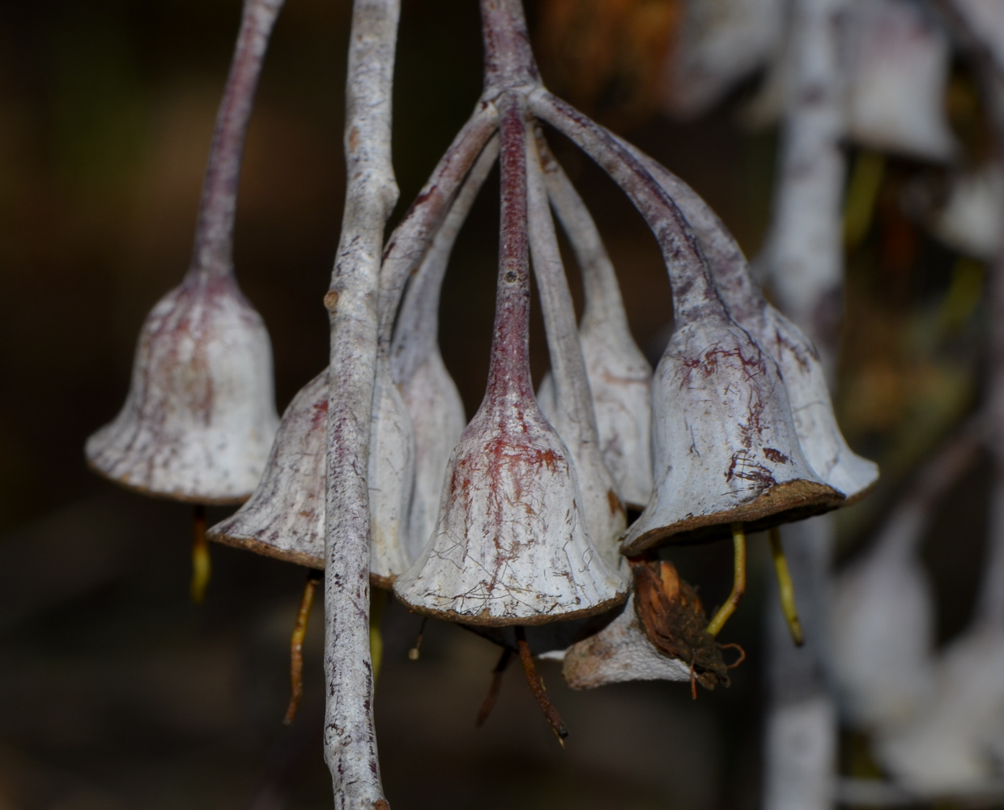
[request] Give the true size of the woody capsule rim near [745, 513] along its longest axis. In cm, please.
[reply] 2.2 cm.
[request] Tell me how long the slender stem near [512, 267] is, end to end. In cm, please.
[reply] 3.0 cm.
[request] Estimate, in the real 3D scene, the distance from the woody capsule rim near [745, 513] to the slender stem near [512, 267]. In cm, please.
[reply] 3.2 cm.
